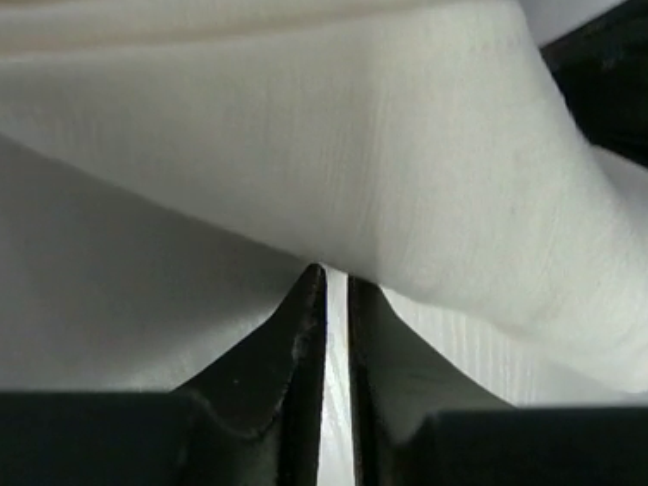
<question>When you look at this picture and think about how far things are from the camera, which would you say is nearer, the point at column 174, row 50 or the point at column 411, row 37?</question>
<answer>the point at column 174, row 50</answer>
<question>What depth does the camera see the point at column 283, row 397 at in cm?</question>
<answer>~7.7 cm</answer>
<question>Tell me if the point at column 330, row 397 is beyond 24 cm from the camera. Reply YES or NO.</question>
<answer>NO</answer>
<question>Kindly provide the distance between the point at column 490, row 373 and the point at column 174, row 50. Report lengths in cm.</question>
<answer>~16.5 cm</answer>
<question>Estimate depth: the point at column 266, row 35. Report lengths in cm.</question>
<answer>~11.5 cm</answer>
